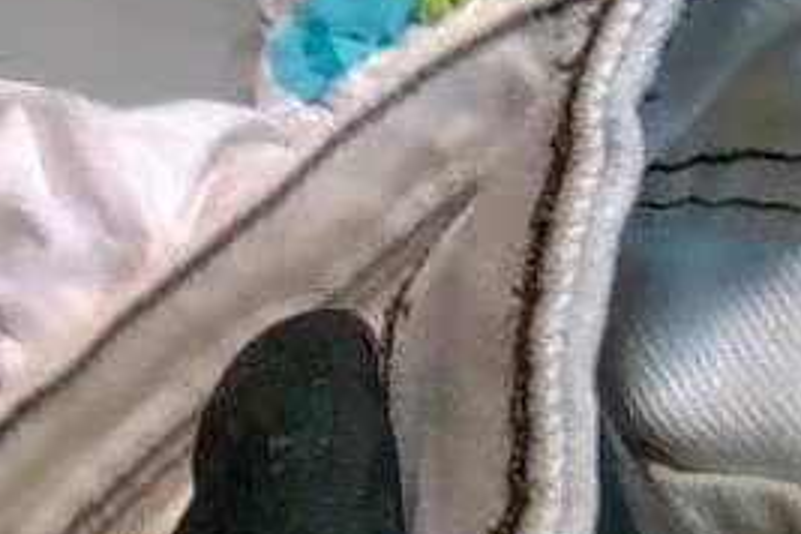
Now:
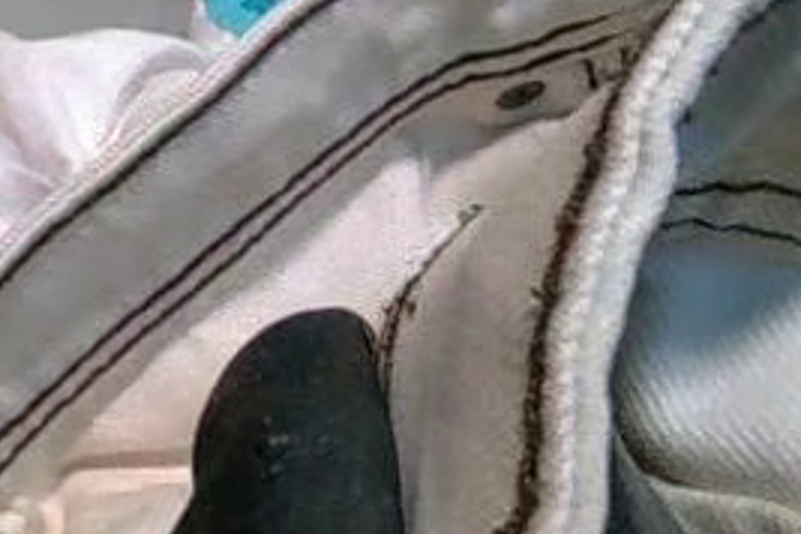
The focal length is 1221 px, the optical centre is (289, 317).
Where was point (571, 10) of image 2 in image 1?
hidden
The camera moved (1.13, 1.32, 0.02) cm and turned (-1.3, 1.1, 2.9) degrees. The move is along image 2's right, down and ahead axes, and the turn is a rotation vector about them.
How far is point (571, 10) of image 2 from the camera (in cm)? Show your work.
Same point in image 1: hidden, so can't triangulate
Estimated depth ≈ 14.2 cm
